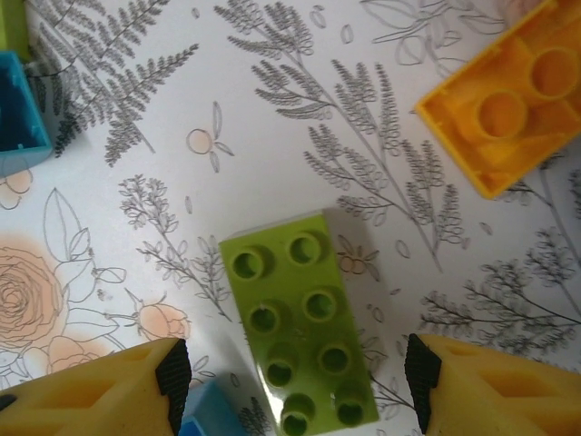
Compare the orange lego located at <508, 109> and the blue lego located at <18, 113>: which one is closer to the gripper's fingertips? orange lego
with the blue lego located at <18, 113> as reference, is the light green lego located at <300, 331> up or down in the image down
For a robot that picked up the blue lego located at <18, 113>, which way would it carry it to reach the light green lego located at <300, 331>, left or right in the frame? right
